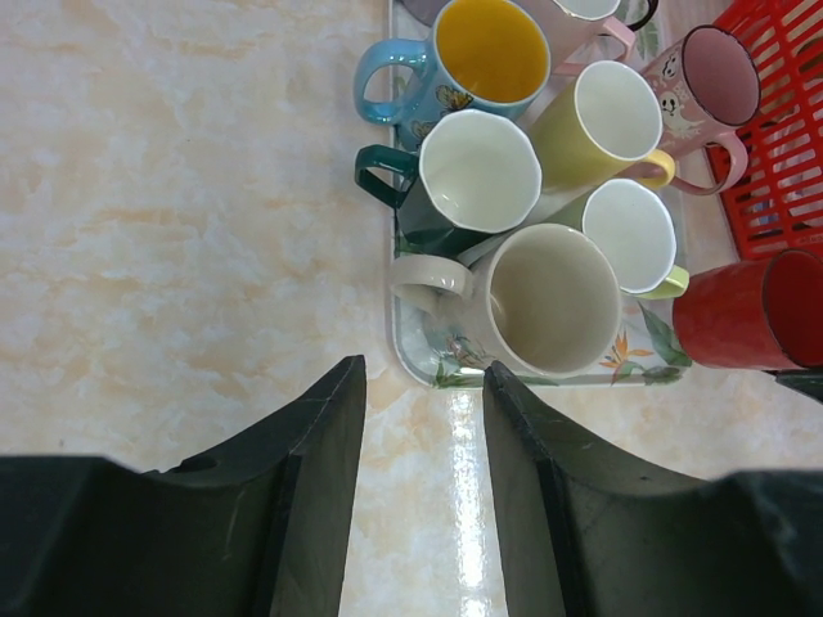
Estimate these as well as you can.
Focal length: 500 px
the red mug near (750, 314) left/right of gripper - Right.
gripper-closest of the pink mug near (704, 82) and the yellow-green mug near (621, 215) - The yellow-green mug.
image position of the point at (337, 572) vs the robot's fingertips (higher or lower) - Lower.
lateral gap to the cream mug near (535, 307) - 0.085 metres right.
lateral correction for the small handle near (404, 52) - 0.013 metres left.
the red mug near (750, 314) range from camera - 0.361 metres.
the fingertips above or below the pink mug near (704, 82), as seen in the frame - Below.
